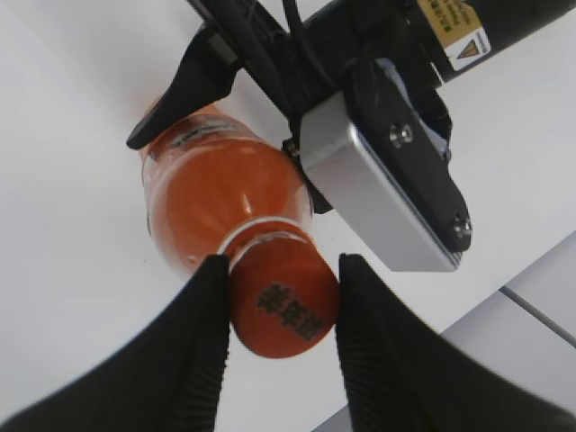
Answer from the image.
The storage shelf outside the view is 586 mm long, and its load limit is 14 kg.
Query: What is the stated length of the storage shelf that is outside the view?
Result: The storage shelf is stated to be 586 mm long.
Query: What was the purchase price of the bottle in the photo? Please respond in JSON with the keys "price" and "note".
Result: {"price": null, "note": "The purchase price cannot be determined from the photo."}
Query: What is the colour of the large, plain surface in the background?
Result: White or pale grey
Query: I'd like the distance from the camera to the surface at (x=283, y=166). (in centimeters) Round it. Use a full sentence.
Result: The surface at (x=283, y=166) lies at roughly 16 centimeters from the camera.
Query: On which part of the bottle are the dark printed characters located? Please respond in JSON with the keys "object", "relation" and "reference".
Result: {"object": "dark printed characters", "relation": "on", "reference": "cap of the bottle"}
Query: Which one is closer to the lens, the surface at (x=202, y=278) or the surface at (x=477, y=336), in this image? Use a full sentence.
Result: Between the surface at (x=202, y=278) and the surface at (x=477, y=336), the lens is nearest to the surface at (x=202, y=278).
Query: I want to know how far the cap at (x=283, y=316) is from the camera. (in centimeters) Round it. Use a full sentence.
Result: The z-distance from the camera to the cap at (x=283, y=316) is 11 centimeters.
